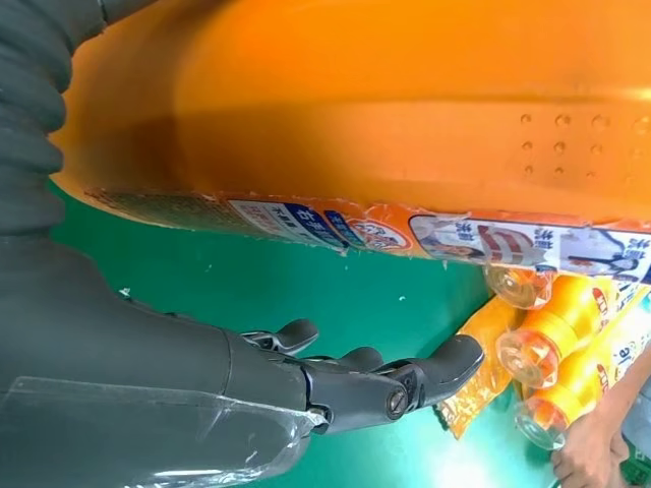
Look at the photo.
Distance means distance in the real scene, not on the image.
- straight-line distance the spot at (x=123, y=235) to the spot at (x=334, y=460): 26.7 centimetres
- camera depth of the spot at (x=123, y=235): 24.7 centimetres
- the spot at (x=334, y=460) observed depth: 38.5 centimetres
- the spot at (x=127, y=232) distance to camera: 24.8 centimetres
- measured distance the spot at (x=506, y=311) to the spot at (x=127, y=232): 38.1 centimetres
